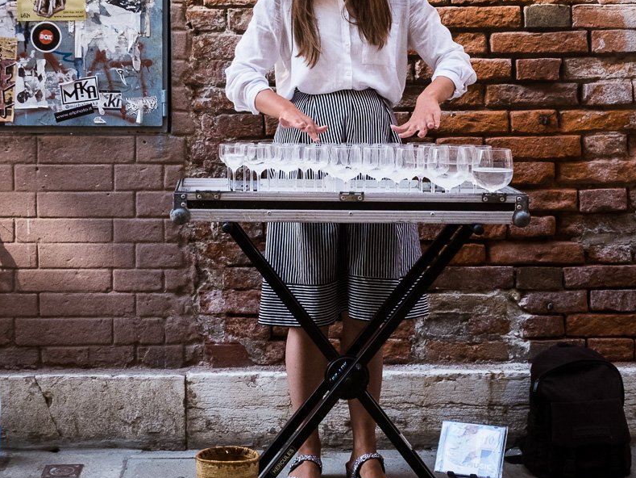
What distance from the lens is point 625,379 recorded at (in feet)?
13.2

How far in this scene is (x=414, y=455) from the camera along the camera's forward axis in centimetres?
300

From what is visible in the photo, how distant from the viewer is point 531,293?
4097 millimetres

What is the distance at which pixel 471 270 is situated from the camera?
4.09 meters

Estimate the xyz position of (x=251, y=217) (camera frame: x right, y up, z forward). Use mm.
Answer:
(-168, 54, 2673)

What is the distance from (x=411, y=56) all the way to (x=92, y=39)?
122 cm

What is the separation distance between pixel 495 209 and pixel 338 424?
5.11ft

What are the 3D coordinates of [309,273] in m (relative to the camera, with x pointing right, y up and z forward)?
(-0.03, -0.11, 3.30)

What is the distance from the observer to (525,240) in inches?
161

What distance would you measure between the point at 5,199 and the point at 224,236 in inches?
33.7

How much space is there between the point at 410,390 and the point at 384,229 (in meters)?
0.94

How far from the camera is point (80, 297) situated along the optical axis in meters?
4.09

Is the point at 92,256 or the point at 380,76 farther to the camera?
the point at 92,256

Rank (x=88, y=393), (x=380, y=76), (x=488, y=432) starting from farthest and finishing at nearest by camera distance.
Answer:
(x=88, y=393) → (x=380, y=76) → (x=488, y=432)

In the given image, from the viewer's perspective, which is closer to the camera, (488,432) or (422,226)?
(488,432)

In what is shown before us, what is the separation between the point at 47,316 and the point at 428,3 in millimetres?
1876

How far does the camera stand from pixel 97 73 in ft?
13.1

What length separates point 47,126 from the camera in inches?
158

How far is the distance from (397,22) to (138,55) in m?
1.11

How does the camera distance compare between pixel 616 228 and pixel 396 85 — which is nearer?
pixel 396 85

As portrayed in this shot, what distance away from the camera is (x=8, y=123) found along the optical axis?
4013 mm

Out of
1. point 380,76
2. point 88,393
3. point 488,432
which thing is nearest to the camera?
point 488,432

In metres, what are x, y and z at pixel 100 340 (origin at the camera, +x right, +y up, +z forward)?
(-0.85, -0.39, 4.10)
